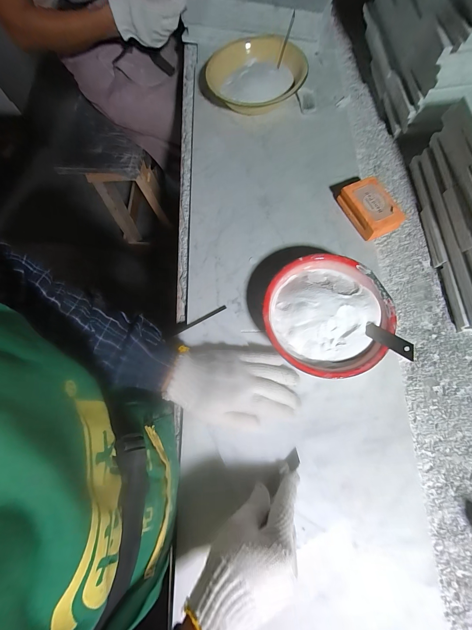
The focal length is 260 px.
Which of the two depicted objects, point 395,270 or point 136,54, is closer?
point 395,270

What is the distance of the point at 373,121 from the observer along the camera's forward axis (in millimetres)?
501

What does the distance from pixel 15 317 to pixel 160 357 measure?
15.0 centimetres

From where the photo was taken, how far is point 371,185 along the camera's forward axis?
0.41 meters

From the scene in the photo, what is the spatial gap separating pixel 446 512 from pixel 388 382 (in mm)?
163

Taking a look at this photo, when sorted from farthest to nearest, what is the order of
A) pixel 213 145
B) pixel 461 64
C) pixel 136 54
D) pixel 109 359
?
pixel 136 54
pixel 213 145
pixel 461 64
pixel 109 359

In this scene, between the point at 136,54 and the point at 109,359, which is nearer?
the point at 109,359

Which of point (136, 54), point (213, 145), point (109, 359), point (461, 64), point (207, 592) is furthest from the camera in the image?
point (136, 54)

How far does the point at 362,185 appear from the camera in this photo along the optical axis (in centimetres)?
41.1

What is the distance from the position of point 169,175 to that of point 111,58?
0.29 metres

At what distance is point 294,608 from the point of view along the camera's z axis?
290 millimetres

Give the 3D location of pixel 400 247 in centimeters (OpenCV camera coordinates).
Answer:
(27.0, -11.0, 42.2)

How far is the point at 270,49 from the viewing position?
0.55 m

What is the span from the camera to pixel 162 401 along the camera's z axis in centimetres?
35.8

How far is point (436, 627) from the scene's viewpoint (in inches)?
11.21

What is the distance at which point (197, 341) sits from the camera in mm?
383

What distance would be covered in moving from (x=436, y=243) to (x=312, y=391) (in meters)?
0.31

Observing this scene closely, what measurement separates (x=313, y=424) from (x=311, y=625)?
20.8cm

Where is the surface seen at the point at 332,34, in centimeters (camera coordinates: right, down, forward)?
(20.5, -59.8, 54.9)

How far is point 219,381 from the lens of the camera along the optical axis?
317mm

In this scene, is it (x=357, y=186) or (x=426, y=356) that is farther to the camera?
(x=357, y=186)

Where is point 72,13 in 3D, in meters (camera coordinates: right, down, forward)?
(-0.349, -0.642, 0.548)

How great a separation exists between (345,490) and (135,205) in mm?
1300
